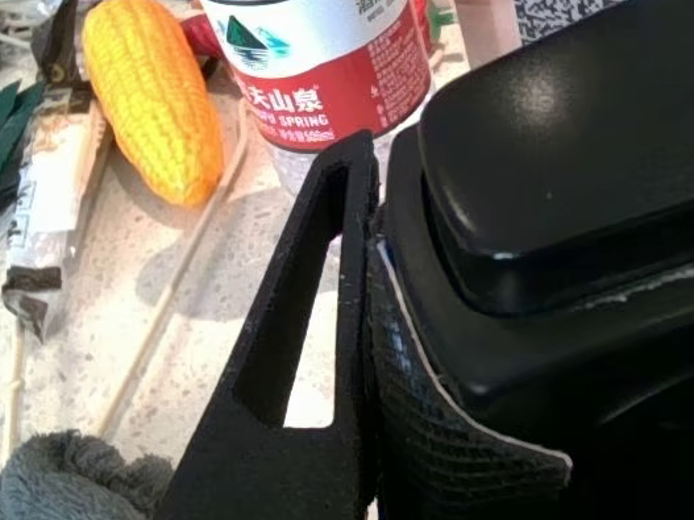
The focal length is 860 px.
- farther object (the point at (109, 162) | the point at (149, 437)): point at (109, 162)
- distance camera to the point at (113, 200) (millimeters): 390
- the point at (19, 245)/the point at (249, 49) closer to camera: point at (249, 49)
- depth to the point at (28, 175) (millimeters): 368
- distance the point at (109, 162) to the point at (19, 245) (millimeters): 84
- the point at (178, 161) depth (from camera) (millimeters): 352
